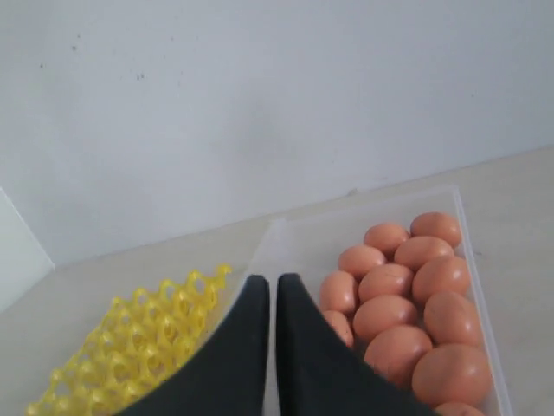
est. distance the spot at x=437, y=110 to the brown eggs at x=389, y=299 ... 32.7 cm.
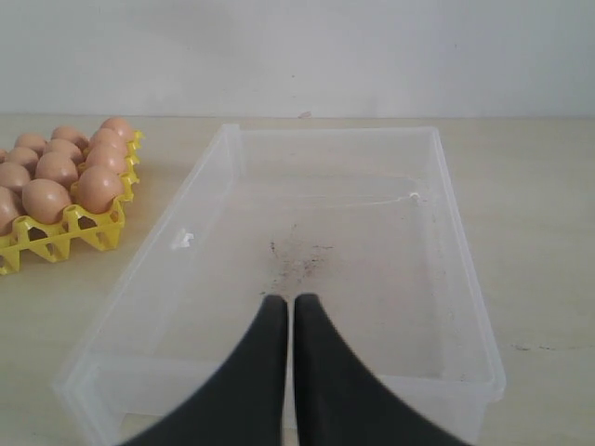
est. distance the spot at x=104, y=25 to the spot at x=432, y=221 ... 58.2 cm.
